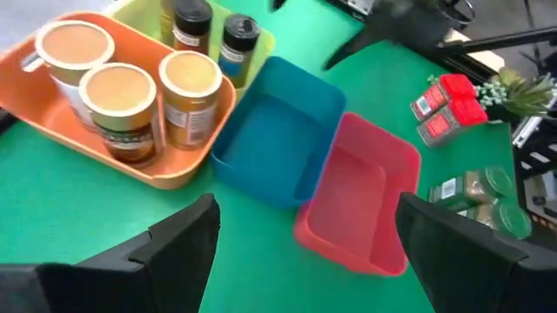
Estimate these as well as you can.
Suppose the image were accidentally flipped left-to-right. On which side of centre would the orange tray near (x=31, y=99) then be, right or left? right
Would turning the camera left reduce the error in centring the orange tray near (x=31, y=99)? yes
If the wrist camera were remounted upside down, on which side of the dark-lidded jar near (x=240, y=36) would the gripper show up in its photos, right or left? left
